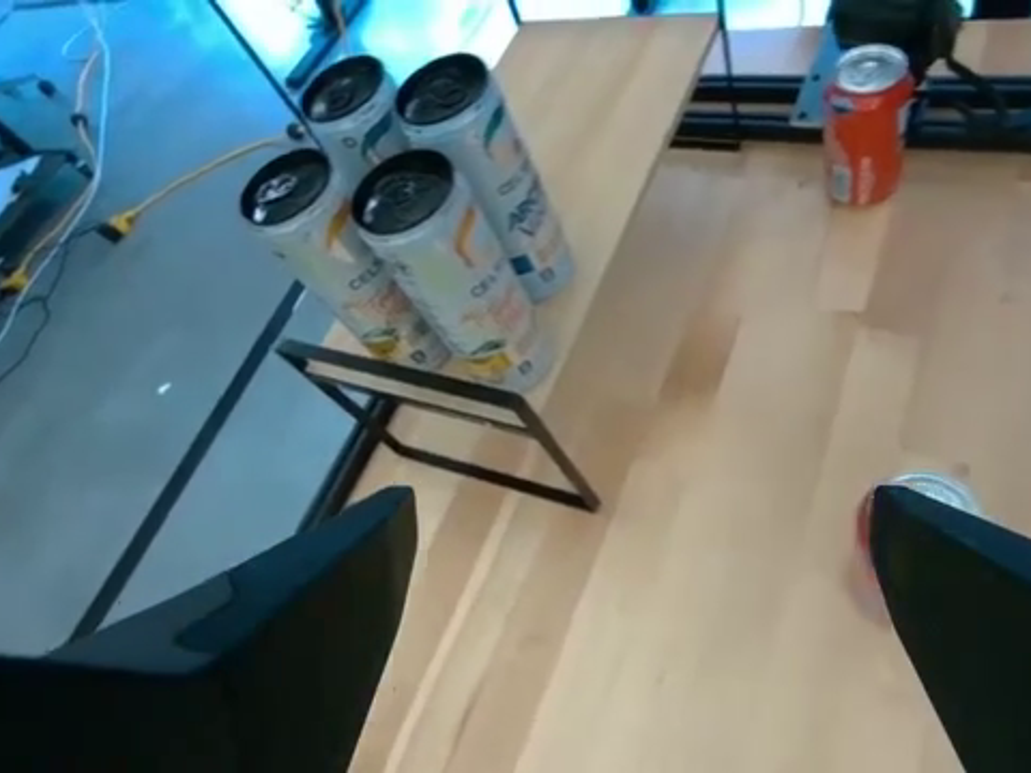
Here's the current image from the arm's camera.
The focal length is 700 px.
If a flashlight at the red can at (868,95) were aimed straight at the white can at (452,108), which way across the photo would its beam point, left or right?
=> left
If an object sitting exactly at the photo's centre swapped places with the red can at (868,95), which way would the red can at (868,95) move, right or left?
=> left
